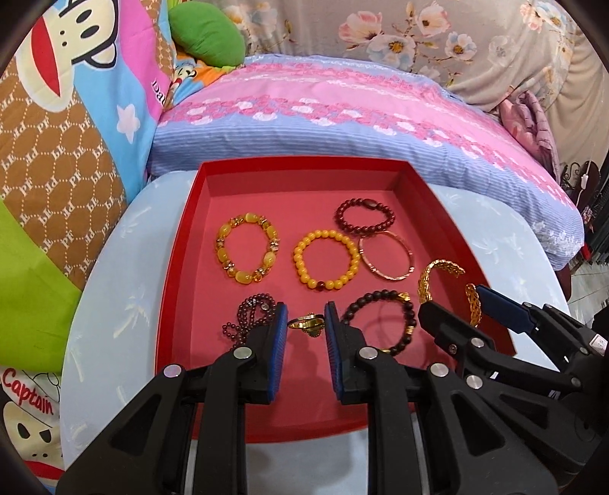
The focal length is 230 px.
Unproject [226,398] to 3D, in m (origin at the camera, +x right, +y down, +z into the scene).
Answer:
(-0.022, 0.042, 0.054)

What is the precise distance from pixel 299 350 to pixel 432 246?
168 millimetres

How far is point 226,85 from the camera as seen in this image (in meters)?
0.450

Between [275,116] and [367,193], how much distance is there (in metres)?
0.193

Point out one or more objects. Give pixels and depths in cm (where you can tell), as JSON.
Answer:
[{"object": "tray", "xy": [183, 267], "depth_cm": 16.3}, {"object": "ring", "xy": [305, 324]}, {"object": "pillow", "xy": [207, 34]}]

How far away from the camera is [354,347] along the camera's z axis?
0.274ft

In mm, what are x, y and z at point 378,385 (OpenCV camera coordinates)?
(22, 42, 59)

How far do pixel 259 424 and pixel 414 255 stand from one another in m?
0.207

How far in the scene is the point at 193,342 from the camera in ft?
0.509

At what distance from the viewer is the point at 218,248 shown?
20.6cm

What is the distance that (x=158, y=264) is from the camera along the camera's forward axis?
0.195m

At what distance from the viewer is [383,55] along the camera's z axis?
732 mm

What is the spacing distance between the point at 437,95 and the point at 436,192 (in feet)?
2.387

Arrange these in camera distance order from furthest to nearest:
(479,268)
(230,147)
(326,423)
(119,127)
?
(230,147) > (119,127) > (479,268) > (326,423)

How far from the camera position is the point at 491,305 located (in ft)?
0.409

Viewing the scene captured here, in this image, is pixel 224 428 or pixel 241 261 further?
pixel 241 261

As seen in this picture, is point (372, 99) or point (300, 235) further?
point (372, 99)

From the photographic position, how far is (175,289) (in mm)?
145
